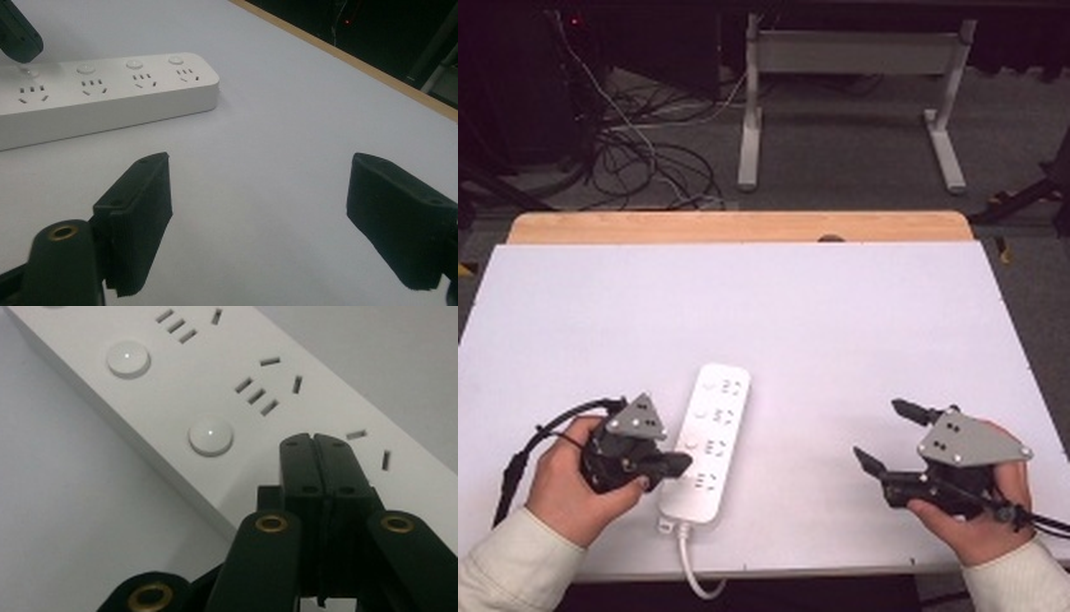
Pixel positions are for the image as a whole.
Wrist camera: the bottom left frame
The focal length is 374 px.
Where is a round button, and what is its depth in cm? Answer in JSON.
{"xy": [212, 435], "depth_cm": 12.8}
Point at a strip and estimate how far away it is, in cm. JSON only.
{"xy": [179, 372], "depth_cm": 13.6}
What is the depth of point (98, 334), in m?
0.137
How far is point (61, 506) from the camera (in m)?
0.146
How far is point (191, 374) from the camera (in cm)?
13.6
